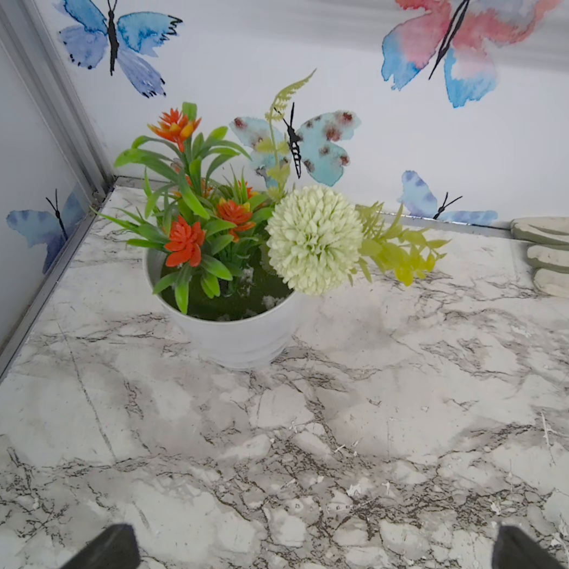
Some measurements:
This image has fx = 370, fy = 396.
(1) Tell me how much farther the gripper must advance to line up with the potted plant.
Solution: 7.7 inches
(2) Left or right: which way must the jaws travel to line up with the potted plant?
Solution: left
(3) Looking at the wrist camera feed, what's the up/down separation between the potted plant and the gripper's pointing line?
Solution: up: 0.7 inches
